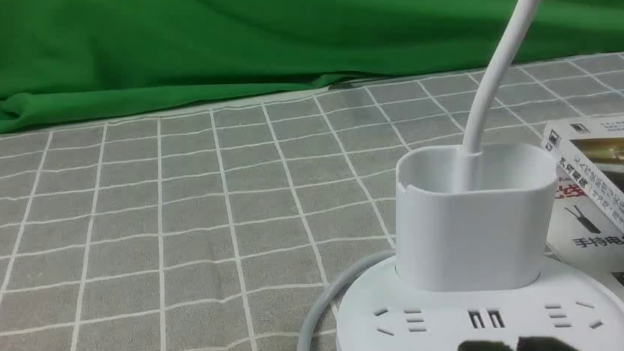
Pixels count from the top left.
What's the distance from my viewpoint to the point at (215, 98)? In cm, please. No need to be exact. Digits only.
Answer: 62
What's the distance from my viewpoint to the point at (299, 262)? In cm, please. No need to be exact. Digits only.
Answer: 40
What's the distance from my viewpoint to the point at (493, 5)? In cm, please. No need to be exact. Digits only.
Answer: 64
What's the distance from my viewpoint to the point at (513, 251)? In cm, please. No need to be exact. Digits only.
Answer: 31
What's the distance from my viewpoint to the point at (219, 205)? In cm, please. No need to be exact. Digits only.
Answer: 46
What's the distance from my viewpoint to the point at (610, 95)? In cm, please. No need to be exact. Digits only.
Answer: 58
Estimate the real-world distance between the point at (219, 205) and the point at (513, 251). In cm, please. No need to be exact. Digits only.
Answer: 22
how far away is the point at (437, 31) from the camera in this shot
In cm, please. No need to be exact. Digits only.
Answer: 64
